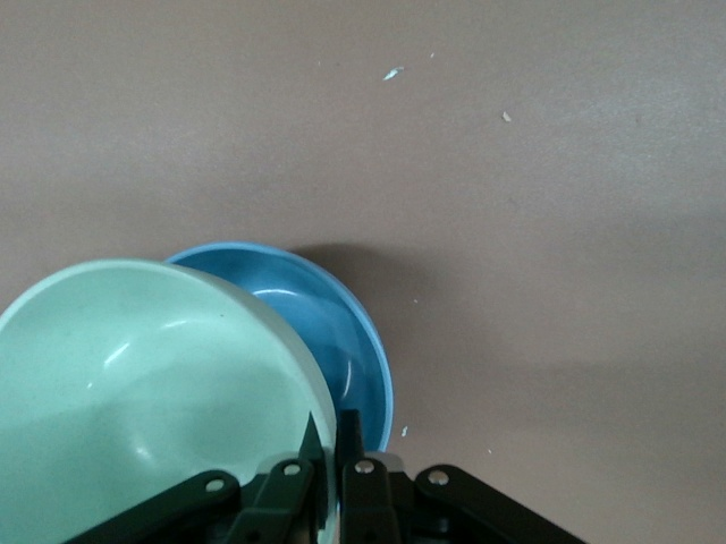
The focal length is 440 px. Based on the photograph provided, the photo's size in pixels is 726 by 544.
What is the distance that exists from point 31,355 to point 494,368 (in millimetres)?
196

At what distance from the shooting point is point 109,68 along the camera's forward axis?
0.758 feet

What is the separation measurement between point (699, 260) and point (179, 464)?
247mm

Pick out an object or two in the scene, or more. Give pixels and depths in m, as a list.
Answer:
- green bowl (148, 396): 0.182 m
- blue bowl (329, 330): 0.223 m

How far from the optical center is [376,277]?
225mm

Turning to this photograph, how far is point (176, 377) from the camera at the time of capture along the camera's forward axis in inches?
7.14

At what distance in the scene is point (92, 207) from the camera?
9.69 inches

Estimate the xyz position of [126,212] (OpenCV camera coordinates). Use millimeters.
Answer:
(-133, -34, 243)

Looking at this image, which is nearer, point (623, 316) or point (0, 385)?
point (0, 385)

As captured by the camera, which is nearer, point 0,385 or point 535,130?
point 0,385

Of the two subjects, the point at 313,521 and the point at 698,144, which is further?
the point at 698,144

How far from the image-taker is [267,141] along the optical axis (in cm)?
22.3

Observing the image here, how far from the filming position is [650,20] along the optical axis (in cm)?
18.6

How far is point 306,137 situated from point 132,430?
155 mm

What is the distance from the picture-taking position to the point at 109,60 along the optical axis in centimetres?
23.0

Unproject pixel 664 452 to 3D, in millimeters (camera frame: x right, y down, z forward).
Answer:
(147, 88, 214)

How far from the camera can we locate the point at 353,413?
0.515ft

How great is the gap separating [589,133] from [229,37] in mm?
179
